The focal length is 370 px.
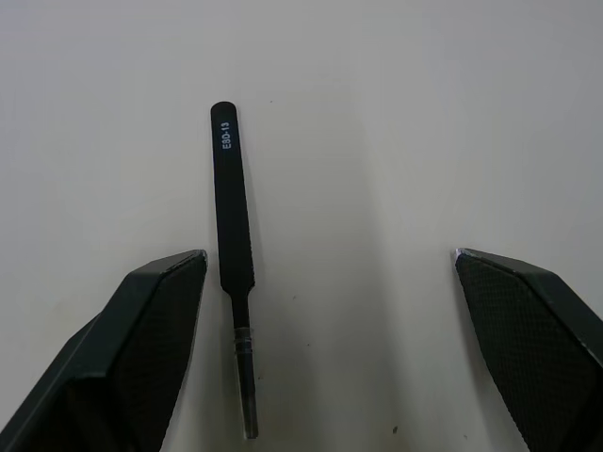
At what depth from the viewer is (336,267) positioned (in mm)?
104

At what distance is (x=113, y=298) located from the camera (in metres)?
0.067

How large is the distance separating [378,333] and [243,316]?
1.39 inches

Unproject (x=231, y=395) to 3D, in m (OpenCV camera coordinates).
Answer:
(-0.017, 0.042, 0.090)

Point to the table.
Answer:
[396, 113]

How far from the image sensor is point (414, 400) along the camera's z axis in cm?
9.0

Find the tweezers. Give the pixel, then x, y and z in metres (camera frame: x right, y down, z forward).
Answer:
[232, 235], at (-0.019, 0.003, 0.102)

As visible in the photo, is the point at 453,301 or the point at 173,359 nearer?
the point at 173,359

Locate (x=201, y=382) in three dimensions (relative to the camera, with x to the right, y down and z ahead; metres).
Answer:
(-0.025, 0.039, 0.091)

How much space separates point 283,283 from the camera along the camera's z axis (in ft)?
0.334

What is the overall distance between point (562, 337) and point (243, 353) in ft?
0.221

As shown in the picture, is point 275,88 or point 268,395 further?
point 275,88

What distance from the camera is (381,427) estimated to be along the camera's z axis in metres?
0.088

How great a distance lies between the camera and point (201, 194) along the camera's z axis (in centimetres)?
11.3

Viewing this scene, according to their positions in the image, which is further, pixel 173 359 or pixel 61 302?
pixel 61 302

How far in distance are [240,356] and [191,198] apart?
0.161ft

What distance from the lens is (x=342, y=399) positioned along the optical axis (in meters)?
0.090

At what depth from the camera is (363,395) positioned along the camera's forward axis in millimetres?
91
